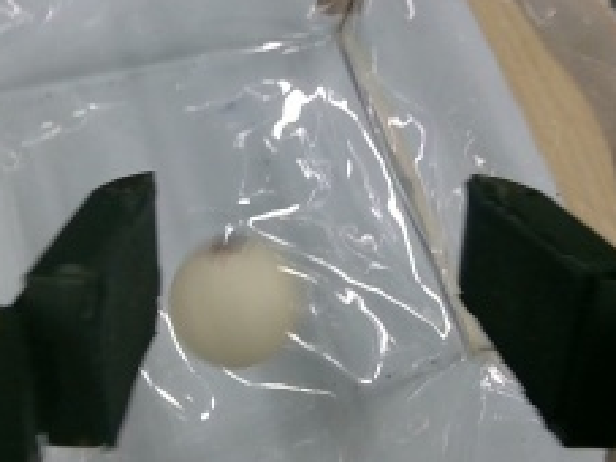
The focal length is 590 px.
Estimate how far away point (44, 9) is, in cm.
32.5
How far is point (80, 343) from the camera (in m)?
0.069
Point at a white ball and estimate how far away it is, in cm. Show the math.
Location: (232, 305)
Endpoints: (214, 243), (253, 362)
Apparent size = √((253 − 214)² + (362 − 243)²) = 125 px
True size ≈ 6.0 cm
Depth = focal length × true size / apparent size = 590 × 6.0 / 125 = 28.3 cm
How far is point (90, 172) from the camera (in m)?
0.302
